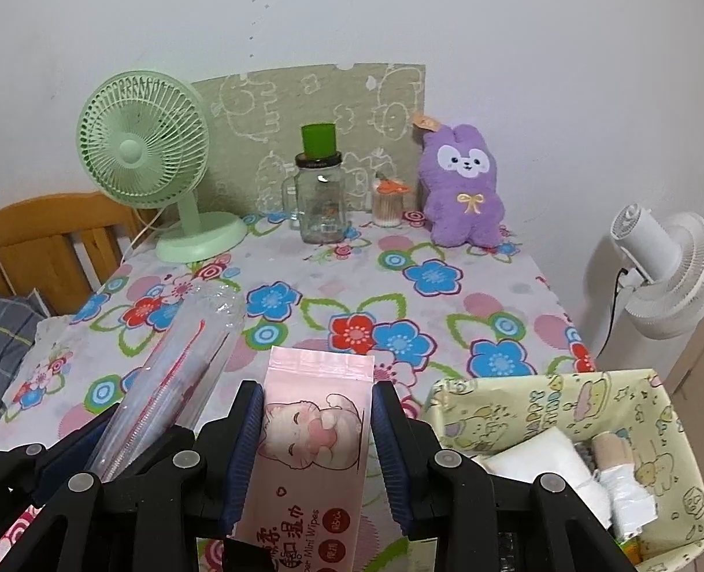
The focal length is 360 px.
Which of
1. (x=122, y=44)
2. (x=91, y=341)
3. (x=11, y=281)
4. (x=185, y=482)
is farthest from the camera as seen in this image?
(x=11, y=281)

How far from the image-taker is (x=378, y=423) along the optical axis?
0.105 metres

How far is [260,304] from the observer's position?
44.7cm

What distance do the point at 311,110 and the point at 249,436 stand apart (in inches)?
24.18

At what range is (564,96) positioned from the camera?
1.750 feet

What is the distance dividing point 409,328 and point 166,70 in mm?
634

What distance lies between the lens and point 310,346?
382 millimetres

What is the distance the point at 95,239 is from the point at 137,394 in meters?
0.804

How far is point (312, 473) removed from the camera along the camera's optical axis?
4.00 inches

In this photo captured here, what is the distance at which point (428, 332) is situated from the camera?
397 millimetres

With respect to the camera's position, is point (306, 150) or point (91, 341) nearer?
point (91, 341)

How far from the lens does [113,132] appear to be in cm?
37.4

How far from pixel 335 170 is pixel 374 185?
0.343 ft

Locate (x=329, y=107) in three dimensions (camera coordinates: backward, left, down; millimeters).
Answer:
(-584, 35, -321)

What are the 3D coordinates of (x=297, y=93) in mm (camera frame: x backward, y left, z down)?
(-569, 90, -348)

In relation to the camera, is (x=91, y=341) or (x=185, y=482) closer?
(x=185, y=482)

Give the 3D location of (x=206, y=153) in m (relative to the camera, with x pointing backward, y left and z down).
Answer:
(-0.443, 0.198, -0.188)

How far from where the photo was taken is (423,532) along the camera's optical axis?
0.064 metres

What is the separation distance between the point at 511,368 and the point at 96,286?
0.981 m

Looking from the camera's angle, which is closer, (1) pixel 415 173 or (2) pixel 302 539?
(2) pixel 302 539

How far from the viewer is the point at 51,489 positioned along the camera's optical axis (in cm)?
7.2

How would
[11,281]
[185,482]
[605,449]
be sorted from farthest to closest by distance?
[11,281] > [605,449] > [185,482]

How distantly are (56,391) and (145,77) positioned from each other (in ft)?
1.383
